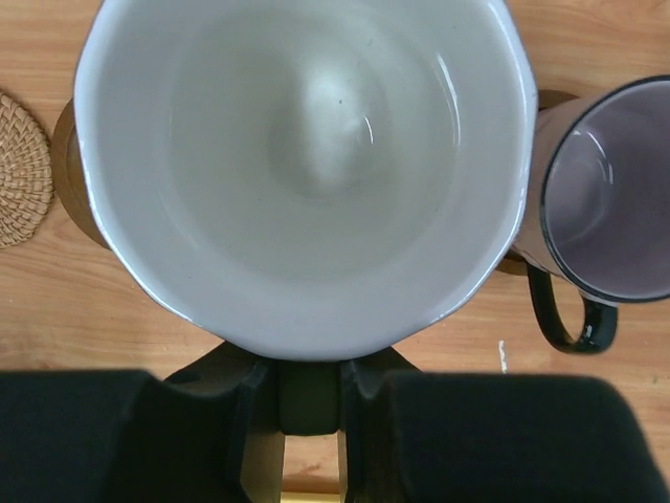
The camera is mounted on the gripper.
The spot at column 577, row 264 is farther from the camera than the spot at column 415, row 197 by 122 mm.
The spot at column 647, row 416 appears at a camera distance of 282 mm.
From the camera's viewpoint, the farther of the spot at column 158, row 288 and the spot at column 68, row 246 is the spot at column 68, row 246.
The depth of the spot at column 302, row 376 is 82 mm.
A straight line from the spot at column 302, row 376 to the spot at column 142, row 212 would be 47 mm long.
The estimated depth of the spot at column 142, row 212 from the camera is 85 mm.
